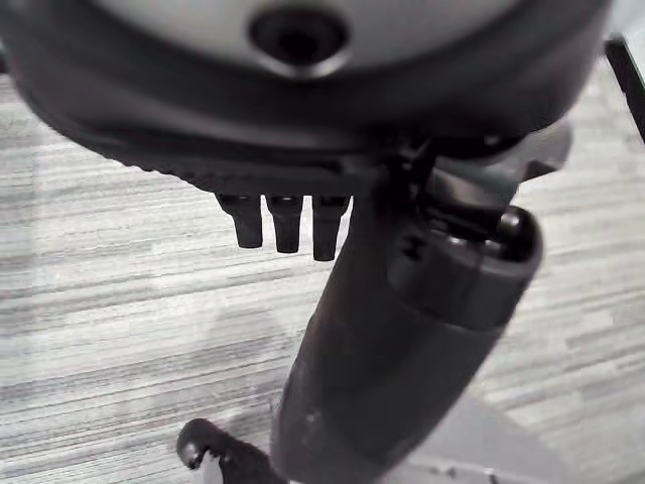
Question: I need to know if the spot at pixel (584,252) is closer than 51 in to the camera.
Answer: Yes

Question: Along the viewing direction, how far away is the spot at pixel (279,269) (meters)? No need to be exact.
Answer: ~0.60 m

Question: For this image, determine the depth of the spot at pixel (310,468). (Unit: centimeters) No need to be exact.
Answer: ~15 cm

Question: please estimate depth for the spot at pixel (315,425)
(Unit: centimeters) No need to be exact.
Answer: ~11 cm

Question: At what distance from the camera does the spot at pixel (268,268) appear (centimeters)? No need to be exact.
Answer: ~59 cm

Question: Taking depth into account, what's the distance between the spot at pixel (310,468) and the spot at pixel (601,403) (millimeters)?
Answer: ~827 mm

